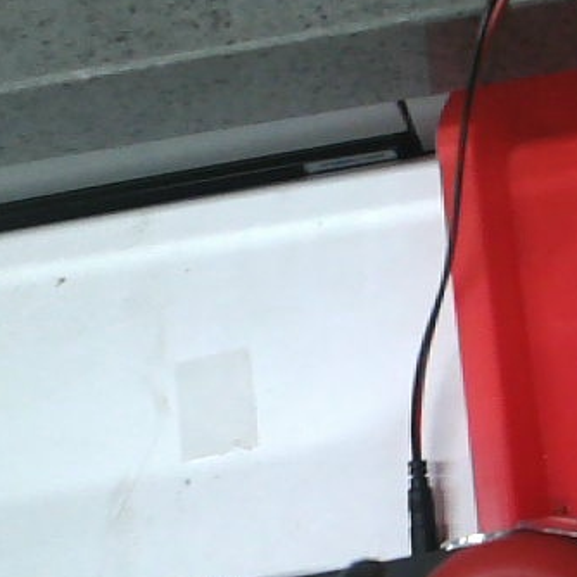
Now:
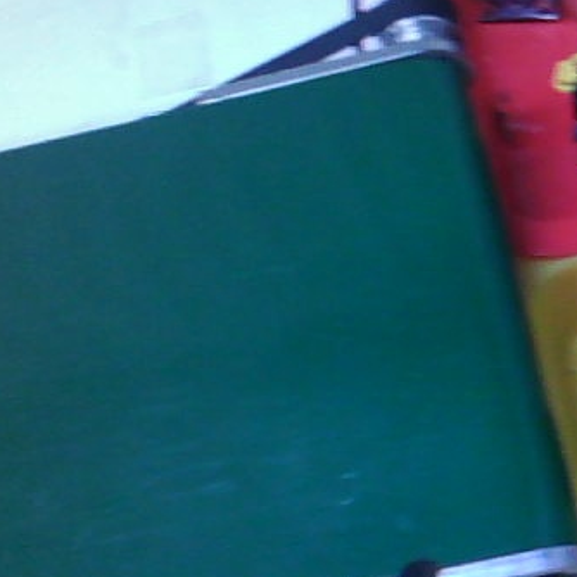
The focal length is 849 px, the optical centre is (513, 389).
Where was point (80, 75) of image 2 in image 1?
[116, 418]
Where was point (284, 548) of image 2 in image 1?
out of view
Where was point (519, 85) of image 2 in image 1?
out of view
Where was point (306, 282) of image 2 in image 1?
out of view
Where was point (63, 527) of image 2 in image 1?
out of view
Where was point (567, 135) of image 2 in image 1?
out of view
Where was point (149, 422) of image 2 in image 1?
out of view
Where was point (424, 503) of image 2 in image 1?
out of view
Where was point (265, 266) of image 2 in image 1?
out of view
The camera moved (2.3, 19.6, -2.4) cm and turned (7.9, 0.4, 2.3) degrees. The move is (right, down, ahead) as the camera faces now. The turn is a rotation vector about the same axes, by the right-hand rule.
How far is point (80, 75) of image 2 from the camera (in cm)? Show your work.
Same point in image 1: (116, 418)
Lens distortion: small
With the camera's turn undone = (116, 418) rotated by (-7.9, -0.4, -2.3) degrees = (106, 553)
Shift in y = 553 - 75 = 478 px
Pixels from centre = 553 - 389 = 164 px
Depth = (focal length * move down - pixels from centre * move ahead) / shift = (849 * 19.6 - 164 * (-2.4)) / 478 = (16640.4 - (-393.6)) / 478 = 17034 / 478 = 35.6 cm
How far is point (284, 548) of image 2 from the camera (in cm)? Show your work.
Same point in image 1: out of view, so can't triangulate
Estimated depth ≈ 20.4 cm
